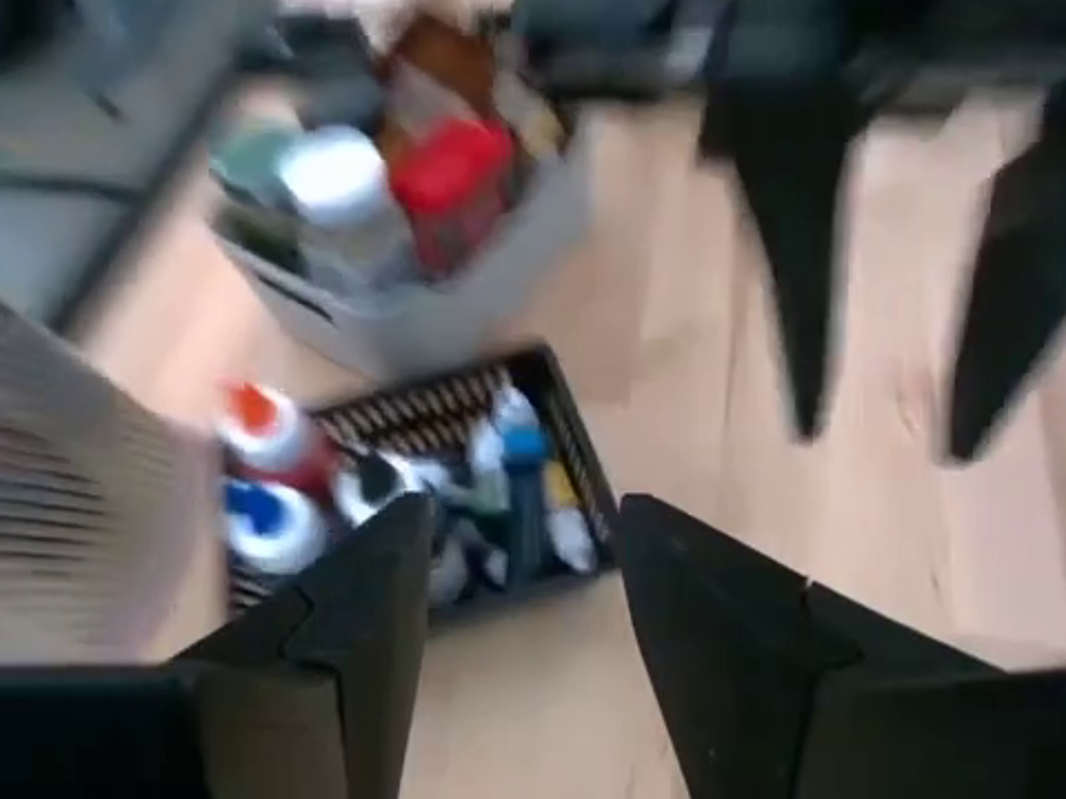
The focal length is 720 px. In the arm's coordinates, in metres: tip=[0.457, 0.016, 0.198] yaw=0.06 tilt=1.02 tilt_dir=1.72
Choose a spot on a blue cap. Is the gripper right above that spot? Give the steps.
Blue cap: pixel (252, 500)
Where the gripper would land: (570, 789)
Gap right in the image ≈ -0.097 m
Gap up in the image ≈ 0.071 m
Image right, in the arm's axes = (cos(yaw), sin(yaw)) = (cos(0.06), sin(0.06)) = (0.998, 0.060)
Image up, in the arm's axes = (-sin(yaw), cos(yaw)) = (-0.060, 0.998)
Move = gap right · image right + gap up · image up = -0.097 · (0.998, 0.060) + 0.071 · (-0.060, 0.998) = (-0.101, 0.065) m
Goal = tip + move = (0.457, 0.016) + (-0.101, 0.065) = (0.356, 0.081) m
Distance to move = √((-0.101)² + 0.065²) = 0.120 m
Lined up (within 0.02 m)? 0.120 ≥ 0.02, so no
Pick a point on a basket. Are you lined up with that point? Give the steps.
Basket: pixel (409, 420)
Where the gripper would land: (570, 789)
Gap right in the image ≈ -0.062 m
Gap up in the image ≈ 0.154 m
Image right, in the arm's axes = (cos(yaw), sin(yaw)) = (cos(0.06), sin(0.06)) = (0.998, 0.060)
Image up, in the arm's axes = (-sin(yaw), cos(yaw)) = (-0.060, 0.998)
Move = gap right · image right + gap up · image up = -0.062 · (0.998, 0.060) + 0.154 · (-0.060, 0.998) = (-0.071, 0.150) m
Goal = tip + move = (0.457, 0.016) + (-0.071, 0.150) = (0.386, 0.166) m
Distance to move = √((-0.071)² + 0.150²) = 0.166 m
Lined up (within 0.02 m)? 0.166 ≥ 0.02, so no
